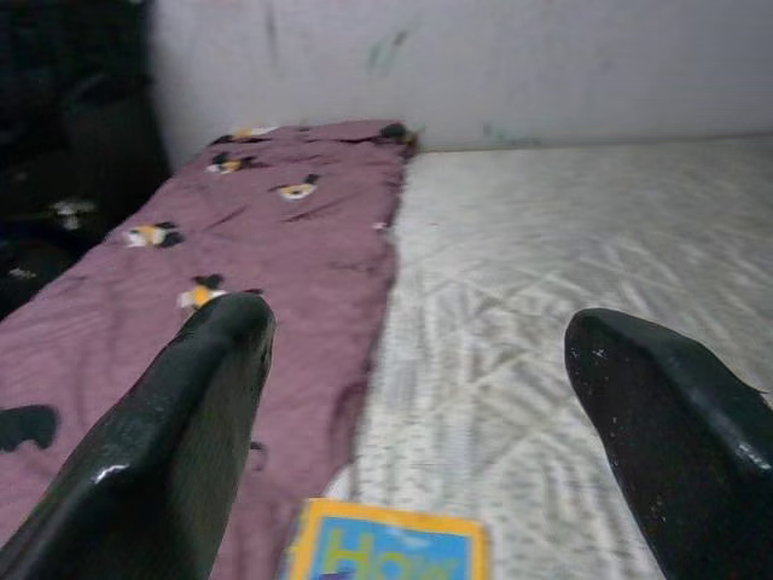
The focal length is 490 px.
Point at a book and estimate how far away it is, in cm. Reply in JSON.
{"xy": [344, 540], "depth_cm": 42.6}
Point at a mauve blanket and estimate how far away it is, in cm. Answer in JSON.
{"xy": [280, 212], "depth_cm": 104.6}
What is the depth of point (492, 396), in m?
0.58
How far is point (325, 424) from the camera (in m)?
0.52
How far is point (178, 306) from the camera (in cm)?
76.6
